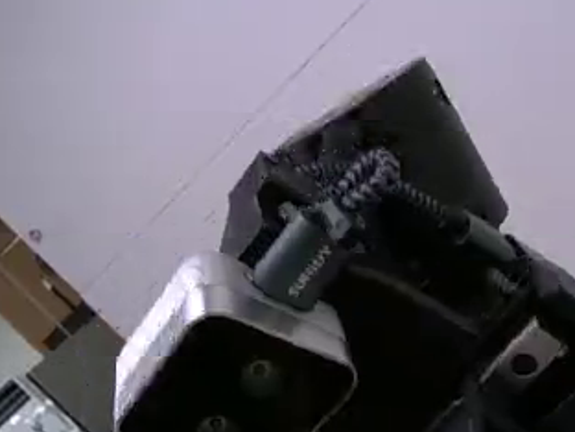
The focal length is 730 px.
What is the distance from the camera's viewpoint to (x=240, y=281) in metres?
0.15

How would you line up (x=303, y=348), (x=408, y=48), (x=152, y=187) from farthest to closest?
(x=152, y=187) → (x=408, y=48) → (x=303, y=348)

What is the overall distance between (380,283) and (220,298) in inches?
1.65

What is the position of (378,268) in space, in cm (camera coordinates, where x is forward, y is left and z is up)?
(17.3, -2.2, -1.3)

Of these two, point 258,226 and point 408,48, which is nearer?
point 258,226

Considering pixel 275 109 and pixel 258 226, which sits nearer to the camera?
pixel 258 226

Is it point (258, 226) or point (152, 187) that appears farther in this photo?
point (152, 187)

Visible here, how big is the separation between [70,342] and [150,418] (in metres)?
1.78

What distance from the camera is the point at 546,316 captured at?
6.12 inches

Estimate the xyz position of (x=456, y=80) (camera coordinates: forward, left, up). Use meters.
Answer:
(0.801, -0.186, 0.147)

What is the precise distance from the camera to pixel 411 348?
0.562ft

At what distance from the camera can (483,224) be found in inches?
8.39

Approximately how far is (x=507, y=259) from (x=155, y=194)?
0.70m

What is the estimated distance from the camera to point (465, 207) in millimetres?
223

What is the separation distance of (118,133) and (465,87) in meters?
0.40

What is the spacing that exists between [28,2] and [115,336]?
1249mm

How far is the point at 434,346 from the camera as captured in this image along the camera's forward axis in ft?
0.56

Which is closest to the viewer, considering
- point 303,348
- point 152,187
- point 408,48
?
point 303,348

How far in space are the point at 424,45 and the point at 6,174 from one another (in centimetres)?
50.8

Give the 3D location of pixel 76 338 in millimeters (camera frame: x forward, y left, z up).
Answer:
(1861, 531, -314)

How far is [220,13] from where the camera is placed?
82.4 centimetres

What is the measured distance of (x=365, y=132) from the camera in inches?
8.52

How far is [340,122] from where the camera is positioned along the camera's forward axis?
217mm
